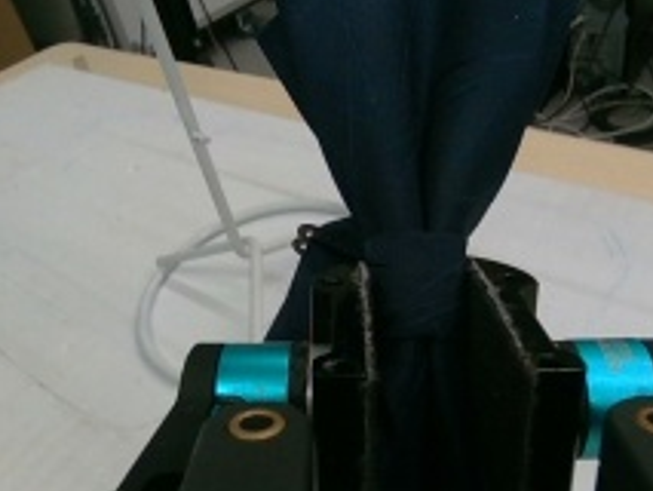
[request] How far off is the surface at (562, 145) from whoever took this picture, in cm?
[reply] 41.9 centimetres
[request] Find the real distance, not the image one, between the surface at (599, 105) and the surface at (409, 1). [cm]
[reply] 171.8 centimetres
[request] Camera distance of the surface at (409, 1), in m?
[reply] 0.093 metres
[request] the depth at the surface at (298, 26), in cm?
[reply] 9.7 centimetres
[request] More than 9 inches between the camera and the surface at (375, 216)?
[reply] Nope
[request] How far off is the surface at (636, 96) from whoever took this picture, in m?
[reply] 1.631 metres
